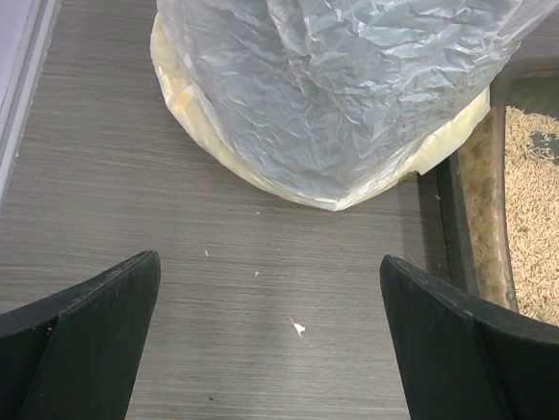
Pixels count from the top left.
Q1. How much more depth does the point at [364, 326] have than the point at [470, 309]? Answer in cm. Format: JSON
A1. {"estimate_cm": 29.1}

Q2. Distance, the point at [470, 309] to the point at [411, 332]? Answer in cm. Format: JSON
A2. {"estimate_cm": 3.1}

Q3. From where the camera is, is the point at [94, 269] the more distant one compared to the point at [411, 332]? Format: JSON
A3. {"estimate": true}

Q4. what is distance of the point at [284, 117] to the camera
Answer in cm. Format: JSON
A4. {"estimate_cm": 25.2}

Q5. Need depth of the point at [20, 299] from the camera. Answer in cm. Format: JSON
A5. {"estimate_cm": 36.1}

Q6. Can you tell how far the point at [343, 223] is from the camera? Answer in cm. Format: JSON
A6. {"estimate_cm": 41.1}

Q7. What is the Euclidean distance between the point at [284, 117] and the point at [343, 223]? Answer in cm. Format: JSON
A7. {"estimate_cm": 18.8}

